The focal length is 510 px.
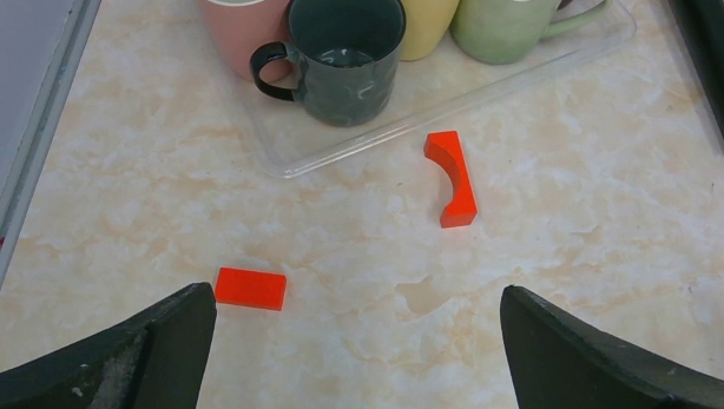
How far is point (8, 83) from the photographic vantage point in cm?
47.1

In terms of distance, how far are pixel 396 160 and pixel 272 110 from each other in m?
0.120

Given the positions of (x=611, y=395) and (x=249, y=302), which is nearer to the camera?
(x=611, y=395)

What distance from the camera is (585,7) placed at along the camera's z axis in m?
0.518

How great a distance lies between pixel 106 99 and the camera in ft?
1.506

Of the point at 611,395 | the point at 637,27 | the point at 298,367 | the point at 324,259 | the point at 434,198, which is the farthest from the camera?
the point at 637,27

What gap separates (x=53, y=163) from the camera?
1.410ft

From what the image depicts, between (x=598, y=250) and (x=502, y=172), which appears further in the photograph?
(x=502, y=172)

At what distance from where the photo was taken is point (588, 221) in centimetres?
42.0

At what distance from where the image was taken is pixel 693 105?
0.474 metres

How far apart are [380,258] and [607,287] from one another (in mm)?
179

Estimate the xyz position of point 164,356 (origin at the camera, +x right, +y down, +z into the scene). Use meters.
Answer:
(-0.043, 0.033, 0.109)

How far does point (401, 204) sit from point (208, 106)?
0.195 metres

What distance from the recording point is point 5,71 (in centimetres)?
46.6

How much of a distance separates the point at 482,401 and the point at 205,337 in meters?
0.273

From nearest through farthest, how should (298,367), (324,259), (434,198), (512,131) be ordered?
1. (298,367)
2. (324,259)
3. (434,198)
4. (512,131)

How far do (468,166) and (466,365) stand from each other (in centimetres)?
16.7

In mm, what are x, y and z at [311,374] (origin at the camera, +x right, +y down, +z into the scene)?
(-37, 123, 362)

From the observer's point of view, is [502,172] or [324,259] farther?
[502,172]

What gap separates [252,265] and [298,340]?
0.228 feet

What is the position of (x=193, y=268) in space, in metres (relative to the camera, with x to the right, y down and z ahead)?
(-0.132, 0.050, 0.394)

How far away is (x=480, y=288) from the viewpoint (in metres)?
0.393

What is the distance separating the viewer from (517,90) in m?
0.475
